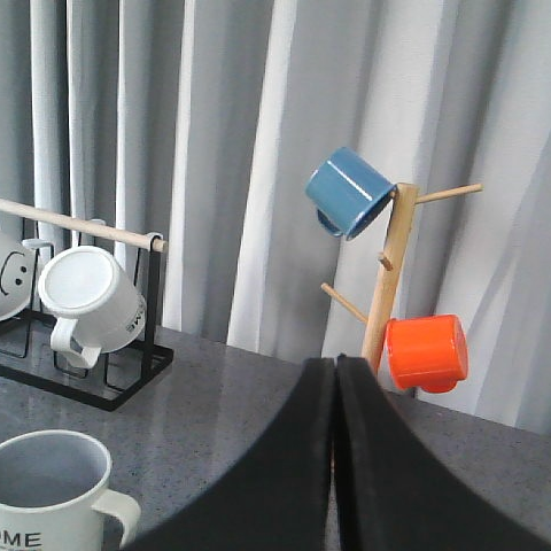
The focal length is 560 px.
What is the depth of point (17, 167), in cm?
81.5
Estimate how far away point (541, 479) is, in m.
0.615
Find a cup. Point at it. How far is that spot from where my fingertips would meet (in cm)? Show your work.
Where the fingertips would meet: pixel (348, 417), depth ~ 11.7 cm
Cup: pixel (99, 309), depth ~ 54.7 cm
Ahead = object depth - fingertip depth = 54.7 - 11.7 = 43.0 cm
Right of the fingertips ~ -22.9 cm
Down from the fingertips ~ 1.3 cm
Distance = sqrt(ahead**2 + right**2 + down**2) = sqrt(43.0**2 + (-22.9)**2 + 1.3**2) = 48.7 cm
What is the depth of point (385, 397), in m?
0.093
